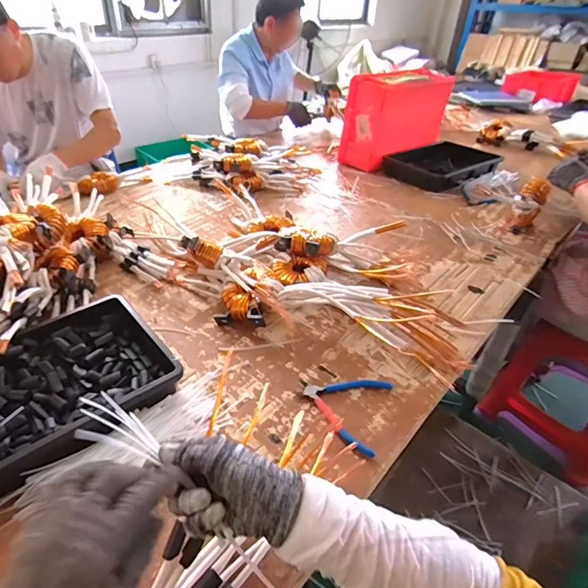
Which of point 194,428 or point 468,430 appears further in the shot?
point 468,430

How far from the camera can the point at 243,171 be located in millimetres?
1218

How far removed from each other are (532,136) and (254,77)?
120.5 cm

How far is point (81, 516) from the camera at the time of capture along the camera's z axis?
0.815 feet

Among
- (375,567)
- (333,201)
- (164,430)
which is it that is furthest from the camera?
(333,201)

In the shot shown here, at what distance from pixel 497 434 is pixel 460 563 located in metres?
1.258

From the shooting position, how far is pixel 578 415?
1.665 metres

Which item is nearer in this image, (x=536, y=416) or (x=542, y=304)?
(x=542, y=304)

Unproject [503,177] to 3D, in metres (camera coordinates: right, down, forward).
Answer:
(0.714, -0.408, 1.441)

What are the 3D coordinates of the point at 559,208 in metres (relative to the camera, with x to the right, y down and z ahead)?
(0.763, -0.254, 1.234)

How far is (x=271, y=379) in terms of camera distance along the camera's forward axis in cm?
65.4

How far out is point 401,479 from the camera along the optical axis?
3.675 feet

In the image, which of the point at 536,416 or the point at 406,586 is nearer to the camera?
the point at 406,586

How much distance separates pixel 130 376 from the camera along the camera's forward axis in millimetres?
596

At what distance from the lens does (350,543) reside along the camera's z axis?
13.60 inches

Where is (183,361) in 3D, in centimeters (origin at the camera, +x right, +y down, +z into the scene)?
(-19.4, 11.5, 67.3)

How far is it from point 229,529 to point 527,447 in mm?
1365

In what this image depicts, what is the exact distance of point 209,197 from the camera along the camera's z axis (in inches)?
47.49

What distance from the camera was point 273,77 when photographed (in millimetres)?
1773

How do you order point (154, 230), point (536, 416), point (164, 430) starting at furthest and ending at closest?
point (536, 416), point (154, 230), point (164, 430)

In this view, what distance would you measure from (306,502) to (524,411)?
4.224 ft

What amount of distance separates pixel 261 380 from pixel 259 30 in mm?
1536

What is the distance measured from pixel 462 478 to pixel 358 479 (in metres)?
0.804
